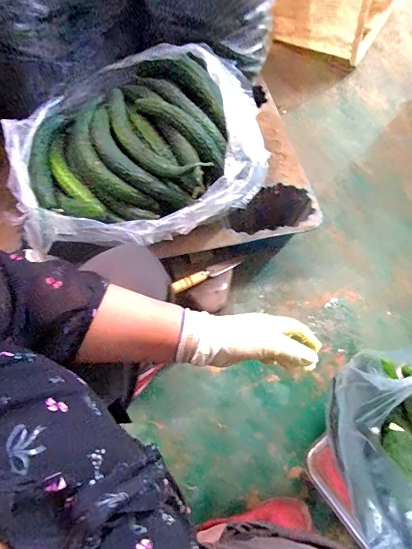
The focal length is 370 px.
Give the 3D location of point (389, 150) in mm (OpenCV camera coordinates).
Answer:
(598, -403, 1189)

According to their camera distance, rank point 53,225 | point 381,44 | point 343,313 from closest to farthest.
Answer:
point 53,225, point 343,313, point 381,44

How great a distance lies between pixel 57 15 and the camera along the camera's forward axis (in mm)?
813

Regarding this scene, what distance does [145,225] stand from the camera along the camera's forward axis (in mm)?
680

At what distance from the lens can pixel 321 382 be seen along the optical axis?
0.832 m

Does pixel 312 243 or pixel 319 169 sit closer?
pixel 312 243

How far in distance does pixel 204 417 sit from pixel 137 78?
30.25 inches

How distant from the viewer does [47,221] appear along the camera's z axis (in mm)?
648

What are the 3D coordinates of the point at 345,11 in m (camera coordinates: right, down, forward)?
(0.473, -0.893, 1.240)

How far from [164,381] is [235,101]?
0.623 m

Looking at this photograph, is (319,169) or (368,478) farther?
(319,169)

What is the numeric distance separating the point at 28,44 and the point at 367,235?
990mm

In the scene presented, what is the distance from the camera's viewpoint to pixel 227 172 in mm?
707

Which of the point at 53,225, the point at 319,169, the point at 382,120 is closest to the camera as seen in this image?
the point at 53,225

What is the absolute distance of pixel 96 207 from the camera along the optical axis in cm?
64.9

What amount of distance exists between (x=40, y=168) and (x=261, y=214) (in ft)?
1.731

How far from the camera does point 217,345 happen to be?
0.381m

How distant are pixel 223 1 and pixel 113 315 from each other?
932 mm

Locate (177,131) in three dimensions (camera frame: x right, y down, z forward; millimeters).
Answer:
(-53, -269, 686)

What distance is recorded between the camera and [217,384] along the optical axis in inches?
32.15

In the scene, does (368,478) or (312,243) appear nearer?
(368,478)

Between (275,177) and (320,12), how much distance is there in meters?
0.794

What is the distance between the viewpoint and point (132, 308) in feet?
1.213
